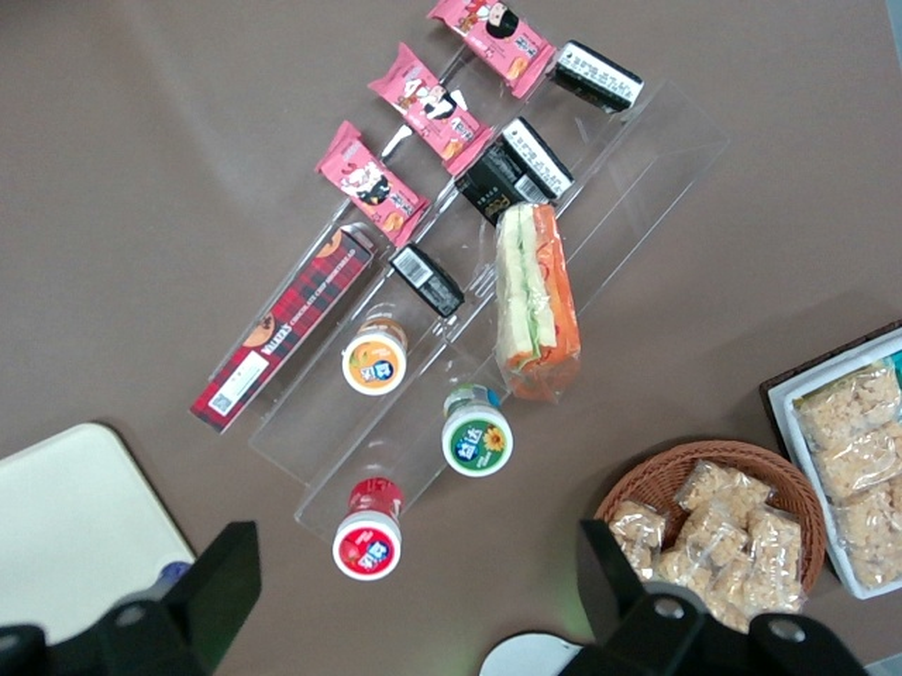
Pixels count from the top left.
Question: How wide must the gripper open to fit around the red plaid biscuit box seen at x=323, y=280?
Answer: 4.2 centimetres

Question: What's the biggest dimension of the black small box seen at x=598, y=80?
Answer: 7.4 centimetres

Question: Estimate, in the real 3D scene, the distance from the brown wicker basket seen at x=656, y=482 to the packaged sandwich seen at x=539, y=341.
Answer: 36.4 centimetres

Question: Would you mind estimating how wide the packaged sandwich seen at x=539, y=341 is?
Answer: 5.5 centimetres

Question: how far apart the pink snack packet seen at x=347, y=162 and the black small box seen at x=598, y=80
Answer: 24.3 centimetres

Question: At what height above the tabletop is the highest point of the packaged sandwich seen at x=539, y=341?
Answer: 25.9 centimetres

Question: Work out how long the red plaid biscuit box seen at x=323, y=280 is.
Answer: 23.6 centimetres

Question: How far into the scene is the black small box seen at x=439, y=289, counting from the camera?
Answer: 48.3 centimetres

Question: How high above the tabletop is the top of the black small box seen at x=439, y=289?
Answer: 14.5 centimetres

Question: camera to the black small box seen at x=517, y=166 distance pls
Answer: 47.1 centimetres

